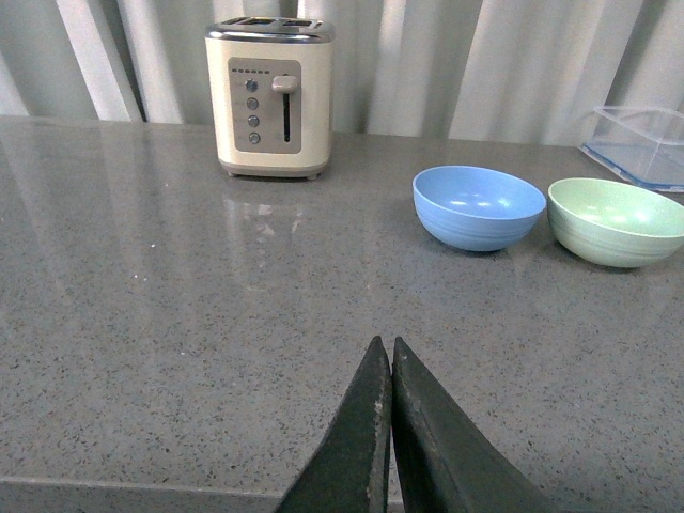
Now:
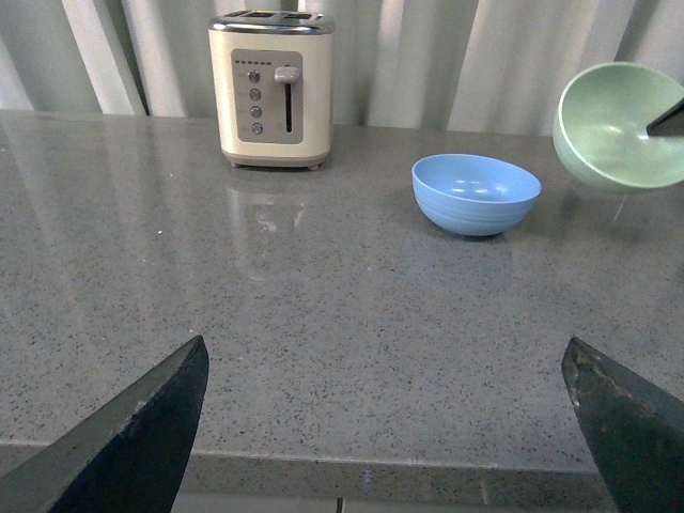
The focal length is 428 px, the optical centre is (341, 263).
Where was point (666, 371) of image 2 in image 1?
[678, 399]
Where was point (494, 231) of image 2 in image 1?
[497, 247]
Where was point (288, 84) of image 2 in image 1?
[286, 94]
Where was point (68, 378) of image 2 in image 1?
[52, 406]
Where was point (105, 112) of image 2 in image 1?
[101, 118]
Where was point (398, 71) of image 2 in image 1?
[398, 78]
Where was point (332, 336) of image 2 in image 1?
[330, 359]
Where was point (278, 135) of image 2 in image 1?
[276, 144]
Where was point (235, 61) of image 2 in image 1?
[232, 70]
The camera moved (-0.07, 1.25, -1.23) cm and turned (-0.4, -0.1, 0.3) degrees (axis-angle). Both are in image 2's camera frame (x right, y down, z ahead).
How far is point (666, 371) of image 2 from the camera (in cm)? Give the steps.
Match in image 1: (678, 399)
Lens distortion: small
Without the rotation = (678, 399) rotated by (0.4, 0.1, -0.3) degrees = (679, 394)
Disparity in y = 394 - 371 = 23 px
Pixels from centre = 394 - 263 = 131 px
Depth = (focal length * move down - pixels from centre * move ahead) / disparity = (428 * 1.25 - 131 * (-1.23)) / 23 = (535 - (-161.13)) / 23 = 696.13 / 23 = 30.3 cm
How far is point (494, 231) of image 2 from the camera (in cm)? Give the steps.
Match in image 1: (497, 247)
Lens distortion: small
Without the rotation = (497, 247) rotated by (0.4, 0.1, -0.3) degrees = (498, 243)
Disparity in y = 243 - 231 = 12 px
Pixels from centre = 243 - 263 = -20 px
Depth = (focal length * move down - pixels from centre * move ahead) / disparity = (428 * 1.25 - (-20) * (-1.23)) / 12 = (535 - 24.6) / 12 = 510.4 / 12 = 42.5 cm
